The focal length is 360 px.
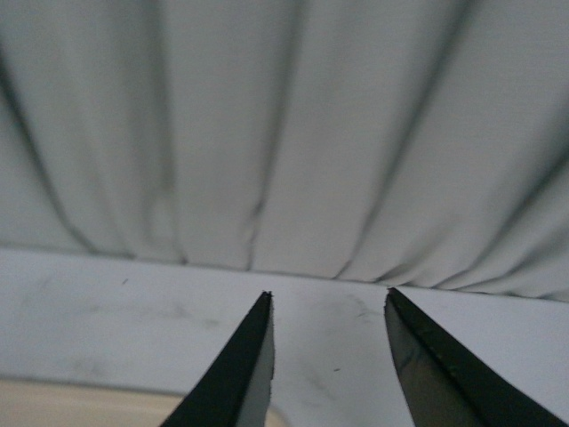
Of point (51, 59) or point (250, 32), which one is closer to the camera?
point (250, 32)

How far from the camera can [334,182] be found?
0.277m

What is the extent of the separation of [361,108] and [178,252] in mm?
238

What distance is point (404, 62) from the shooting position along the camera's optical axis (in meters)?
0.213

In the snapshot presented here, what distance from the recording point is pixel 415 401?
8.1 centimetres

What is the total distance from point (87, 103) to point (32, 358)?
0.231 m

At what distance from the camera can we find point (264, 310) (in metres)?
0.089

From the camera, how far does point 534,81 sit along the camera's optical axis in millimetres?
206

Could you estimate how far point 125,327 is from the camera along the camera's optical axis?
1.104 ft

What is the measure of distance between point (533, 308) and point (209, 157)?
0.415 meters

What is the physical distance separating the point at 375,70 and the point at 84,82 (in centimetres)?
17.9

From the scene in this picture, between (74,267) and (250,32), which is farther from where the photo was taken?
(74,267)

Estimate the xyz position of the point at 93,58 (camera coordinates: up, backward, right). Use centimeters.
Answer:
(9.5, -20.8, -11.3)

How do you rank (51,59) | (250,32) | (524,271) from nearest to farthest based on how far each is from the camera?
(250,32) → (51,59) → (524,271)

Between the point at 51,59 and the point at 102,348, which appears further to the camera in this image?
the point at 102,348

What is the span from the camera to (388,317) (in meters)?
0.097

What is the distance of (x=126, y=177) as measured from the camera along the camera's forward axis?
0.277 metres

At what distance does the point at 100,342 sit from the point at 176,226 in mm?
128

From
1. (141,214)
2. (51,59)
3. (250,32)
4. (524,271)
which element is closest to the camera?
(250,32)

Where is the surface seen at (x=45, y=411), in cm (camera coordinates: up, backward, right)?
(-15.3, -27.8, -18.9)

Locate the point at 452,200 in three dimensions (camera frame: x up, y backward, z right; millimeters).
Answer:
(14, -282, 135)

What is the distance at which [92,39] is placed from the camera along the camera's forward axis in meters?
0.201

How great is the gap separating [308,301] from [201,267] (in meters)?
0.125
